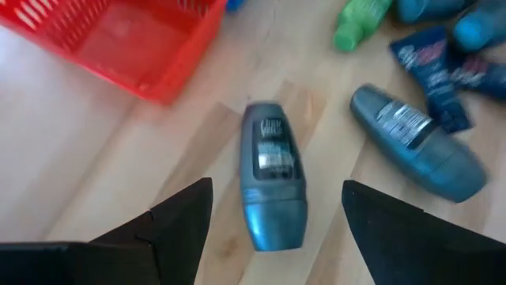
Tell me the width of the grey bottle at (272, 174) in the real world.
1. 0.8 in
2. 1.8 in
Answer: 2.
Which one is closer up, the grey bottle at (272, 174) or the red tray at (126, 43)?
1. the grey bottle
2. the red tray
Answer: 1.
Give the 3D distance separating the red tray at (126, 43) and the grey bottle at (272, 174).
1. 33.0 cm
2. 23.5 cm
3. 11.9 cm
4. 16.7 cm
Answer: 4.
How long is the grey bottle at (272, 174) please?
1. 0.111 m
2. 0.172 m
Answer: 1.
